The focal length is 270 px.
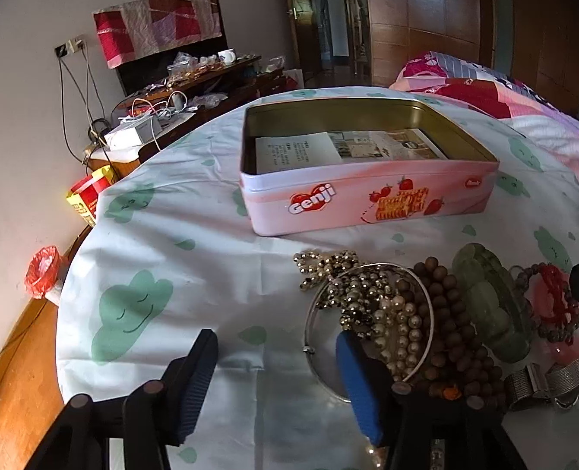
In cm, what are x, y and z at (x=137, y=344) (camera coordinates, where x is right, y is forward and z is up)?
(-8.0, 11.5, -5.6)

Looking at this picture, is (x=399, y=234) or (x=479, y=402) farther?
(x=399, y=234)

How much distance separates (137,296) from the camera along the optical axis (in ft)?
0.451

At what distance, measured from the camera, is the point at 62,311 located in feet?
0.499

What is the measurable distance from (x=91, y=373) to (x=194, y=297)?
8.0 centimetres

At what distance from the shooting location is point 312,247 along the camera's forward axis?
0.164 m

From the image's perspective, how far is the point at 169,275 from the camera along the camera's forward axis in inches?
5.90

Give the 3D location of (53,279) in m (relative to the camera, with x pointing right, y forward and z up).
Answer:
(-0.978, 0.770, -0.147)

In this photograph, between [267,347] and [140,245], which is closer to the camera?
[267,347]

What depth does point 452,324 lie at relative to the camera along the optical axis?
3.98 inches

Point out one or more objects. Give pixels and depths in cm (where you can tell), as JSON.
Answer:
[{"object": "cloud-print sheet", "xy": [169, 272], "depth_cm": 15.2}, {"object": "thin silver bangle", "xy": [311, 315]}]

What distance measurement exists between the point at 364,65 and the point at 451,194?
4.345 m

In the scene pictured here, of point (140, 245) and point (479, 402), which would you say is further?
point (140, 245)

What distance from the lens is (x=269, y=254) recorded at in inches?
6.57

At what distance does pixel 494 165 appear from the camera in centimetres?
15.3

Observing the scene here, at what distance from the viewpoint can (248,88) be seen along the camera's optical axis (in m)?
1.479

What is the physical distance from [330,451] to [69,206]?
1491 millimetres

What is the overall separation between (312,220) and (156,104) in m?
1.281
